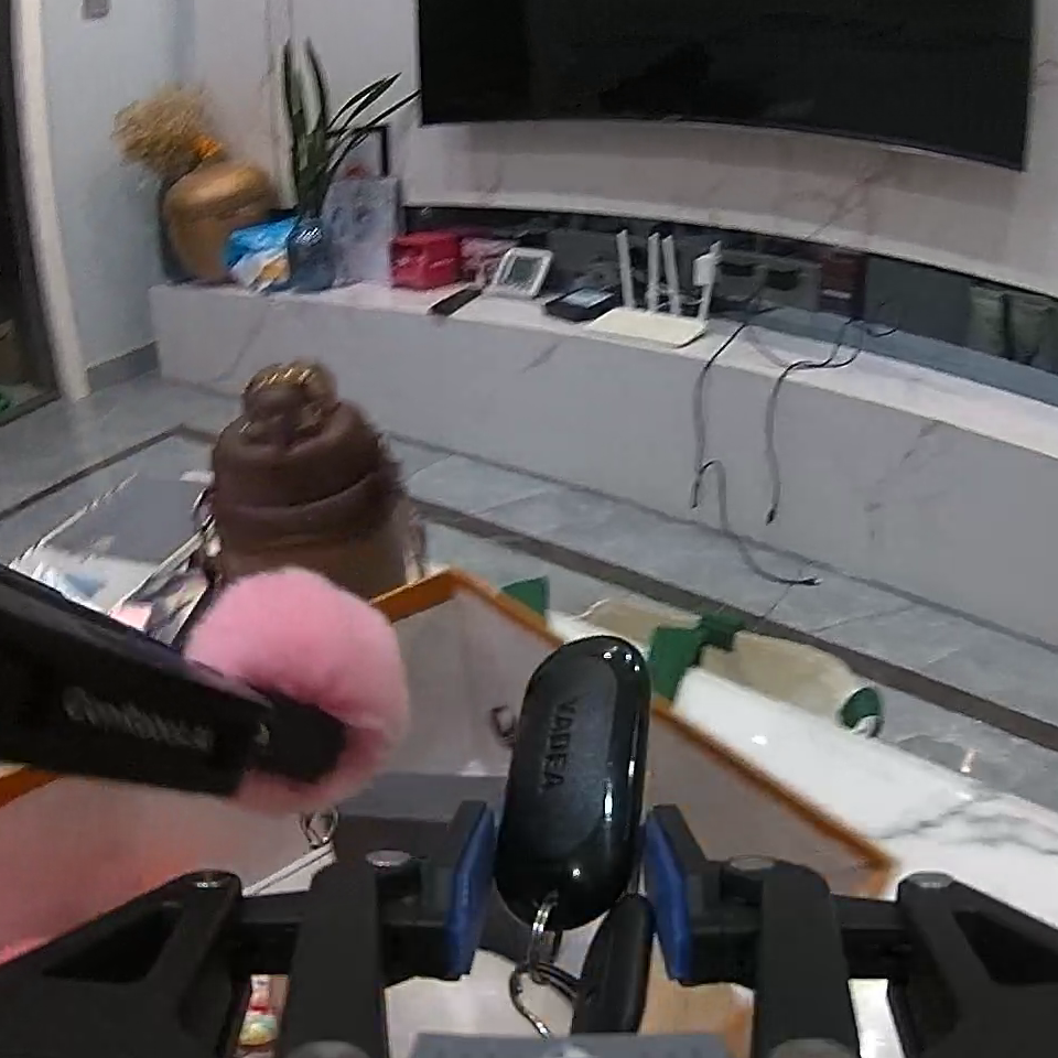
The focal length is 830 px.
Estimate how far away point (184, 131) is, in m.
1.83
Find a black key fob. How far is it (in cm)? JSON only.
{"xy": [570, 829], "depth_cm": 13.2}
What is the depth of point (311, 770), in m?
0.18
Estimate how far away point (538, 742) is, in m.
0.15
